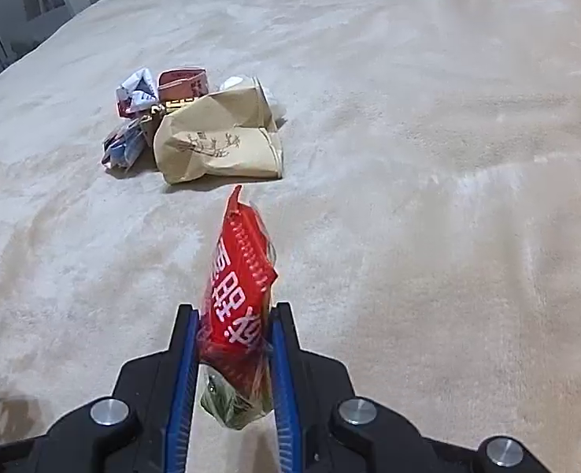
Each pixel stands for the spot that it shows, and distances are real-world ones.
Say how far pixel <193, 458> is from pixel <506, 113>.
About 31.1 cm
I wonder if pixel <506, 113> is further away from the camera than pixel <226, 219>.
Yes
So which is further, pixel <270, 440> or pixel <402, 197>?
Pixel <402, 197>
